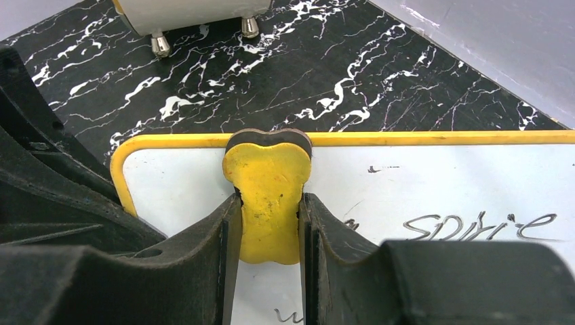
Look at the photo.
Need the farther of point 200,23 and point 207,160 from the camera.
Point 200,23 is deeper.
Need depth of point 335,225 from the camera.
The depth is 0.099 meters.
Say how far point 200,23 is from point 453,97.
Around 0.348 meters.
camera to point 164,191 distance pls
Its depth is about 0.150 meters.
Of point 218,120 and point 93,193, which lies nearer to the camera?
It's point 93,193.
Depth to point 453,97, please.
Roughly 0.392 meters.
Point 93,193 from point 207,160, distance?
Somewhere around 0.059 meters.
